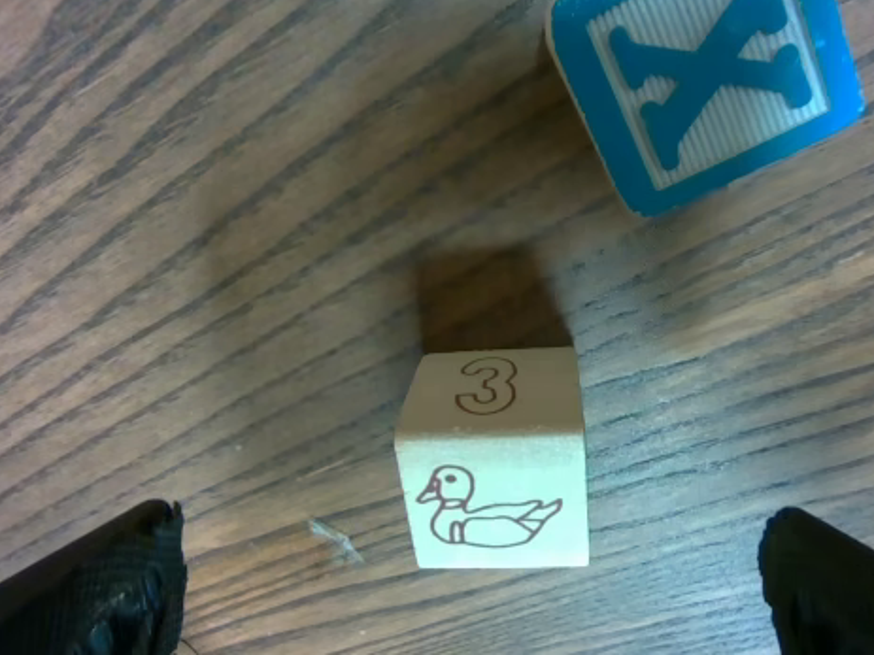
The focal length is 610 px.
Distance from camera: which is greater, the pale wooden cube at <487, 438> or the blue cube at <706, 63>?
=> The farther one is the pale wooden cube.
will need to grip the pale wooden cube at <487, 438>, how wide is it
(Unit: centimeters)
=> 2.9 centimetres wide.
